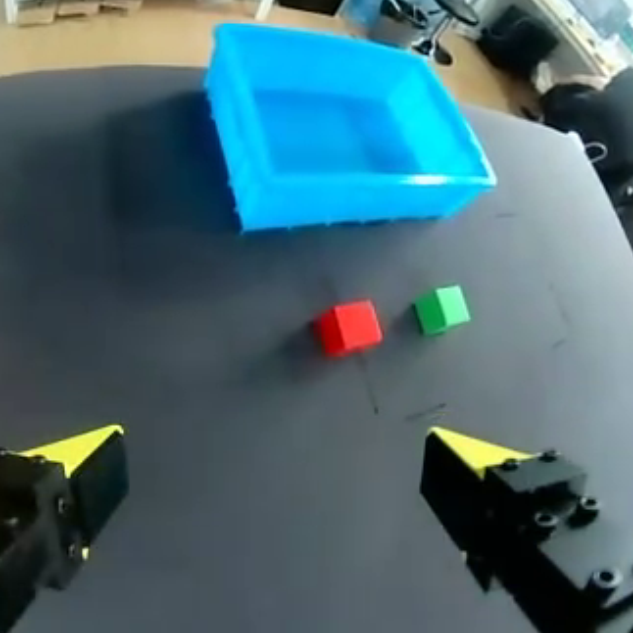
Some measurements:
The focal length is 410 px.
The estimated width of the red cube at (347, 328) is 4 cm.
